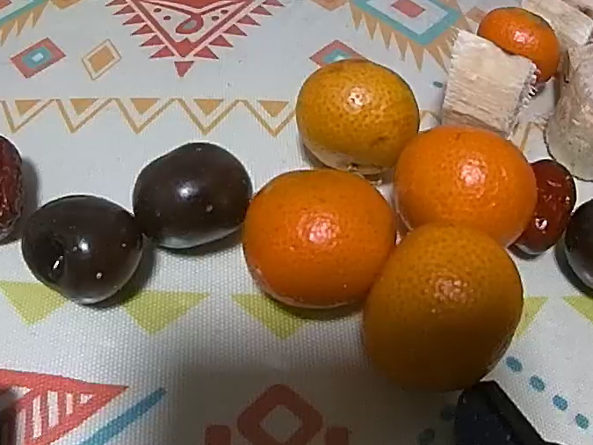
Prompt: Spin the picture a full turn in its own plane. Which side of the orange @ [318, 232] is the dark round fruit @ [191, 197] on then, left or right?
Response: left

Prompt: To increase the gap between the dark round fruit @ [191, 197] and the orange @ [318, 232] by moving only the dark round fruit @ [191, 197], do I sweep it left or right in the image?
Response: left

